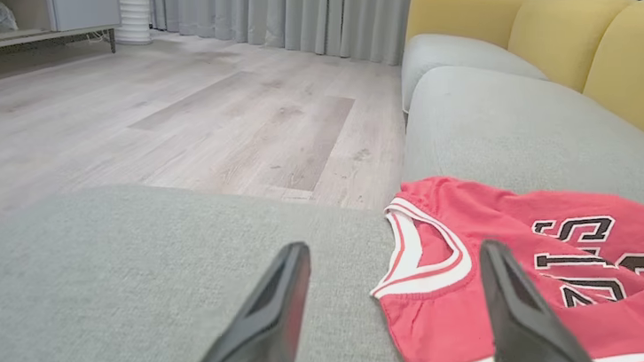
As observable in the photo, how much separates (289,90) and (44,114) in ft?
3.602

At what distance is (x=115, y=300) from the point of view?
0.928 feet

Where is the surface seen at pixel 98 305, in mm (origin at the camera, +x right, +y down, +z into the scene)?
(-134, 76, 278)

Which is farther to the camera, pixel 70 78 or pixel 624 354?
pixel 70 78

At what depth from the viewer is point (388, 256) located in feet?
1.093

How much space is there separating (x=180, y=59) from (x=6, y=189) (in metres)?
1.806

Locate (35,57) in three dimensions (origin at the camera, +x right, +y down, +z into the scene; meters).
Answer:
(-1.458, -0.631, 2.508)

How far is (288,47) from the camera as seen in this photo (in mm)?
3684

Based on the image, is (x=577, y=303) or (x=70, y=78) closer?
(x=577, y=303)

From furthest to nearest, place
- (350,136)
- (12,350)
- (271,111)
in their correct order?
(271,111), (350,136), (12,350)

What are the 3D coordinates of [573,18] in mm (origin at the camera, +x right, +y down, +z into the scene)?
(994, -654, 1636)

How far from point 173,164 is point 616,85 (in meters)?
1.376

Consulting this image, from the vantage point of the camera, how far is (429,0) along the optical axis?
264.3cm

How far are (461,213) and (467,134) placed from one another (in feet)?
1.278

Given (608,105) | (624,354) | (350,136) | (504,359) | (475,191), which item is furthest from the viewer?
(350,136)

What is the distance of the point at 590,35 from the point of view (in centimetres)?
146.9

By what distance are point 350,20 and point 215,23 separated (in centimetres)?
107.0

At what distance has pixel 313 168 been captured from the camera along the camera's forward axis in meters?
1.449

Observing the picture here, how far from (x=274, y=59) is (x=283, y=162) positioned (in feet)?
6.293

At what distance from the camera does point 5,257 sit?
331mm

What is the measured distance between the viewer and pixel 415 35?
2746mm

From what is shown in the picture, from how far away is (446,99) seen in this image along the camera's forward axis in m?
1.007

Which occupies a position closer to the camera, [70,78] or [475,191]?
[475,191]
